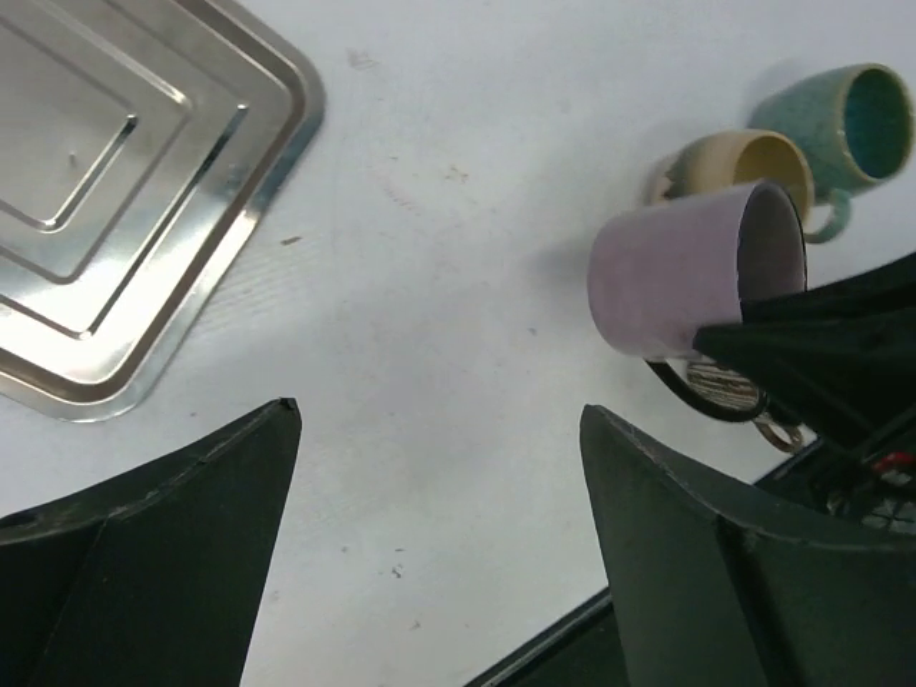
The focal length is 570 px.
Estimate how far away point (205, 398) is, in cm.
34.4
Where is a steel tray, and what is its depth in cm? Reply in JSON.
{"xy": [115, 186], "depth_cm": 32.1}
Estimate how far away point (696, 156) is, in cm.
39.7
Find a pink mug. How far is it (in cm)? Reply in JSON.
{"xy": [673, 275], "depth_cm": 27.0}
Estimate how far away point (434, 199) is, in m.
0.39
